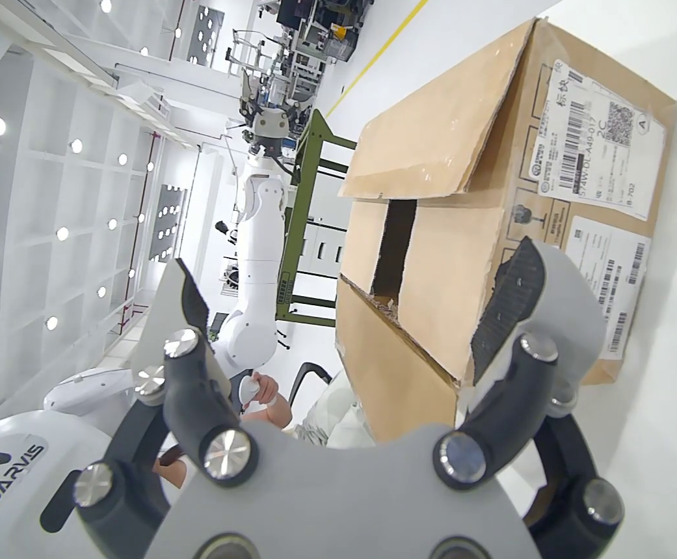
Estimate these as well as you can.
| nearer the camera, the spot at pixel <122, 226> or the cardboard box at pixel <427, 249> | cardboard box at pixel <427, 249> |
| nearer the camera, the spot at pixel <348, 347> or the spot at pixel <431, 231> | spot at pixel <431, 231> |
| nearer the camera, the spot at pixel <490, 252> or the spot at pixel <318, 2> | spot at pixel <490, 252> |
